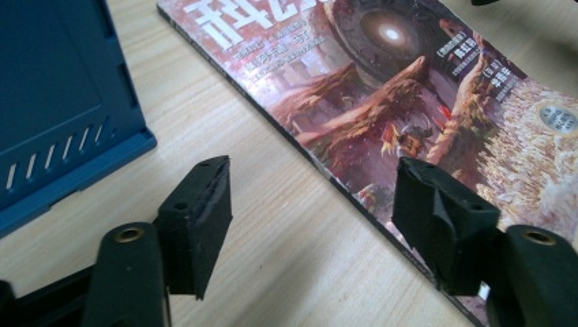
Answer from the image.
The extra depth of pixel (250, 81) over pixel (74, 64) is 0.077 m.
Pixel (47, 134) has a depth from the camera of 0.101 m.
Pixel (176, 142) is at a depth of 0.145 m.
